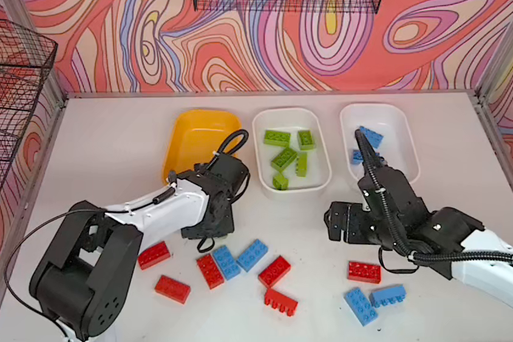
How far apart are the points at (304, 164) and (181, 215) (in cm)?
51.2
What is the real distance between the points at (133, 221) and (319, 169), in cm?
62.2
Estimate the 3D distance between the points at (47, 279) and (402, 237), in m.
0.443
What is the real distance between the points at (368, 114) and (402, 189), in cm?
52.3
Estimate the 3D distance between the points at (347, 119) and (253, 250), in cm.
42.0
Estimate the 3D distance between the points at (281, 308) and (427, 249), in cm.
37.2
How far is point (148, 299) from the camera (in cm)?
87.3
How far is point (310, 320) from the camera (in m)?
0.847
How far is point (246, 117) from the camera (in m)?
1.109
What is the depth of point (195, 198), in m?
0.650
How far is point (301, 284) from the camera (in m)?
0.897
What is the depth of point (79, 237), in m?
0.501
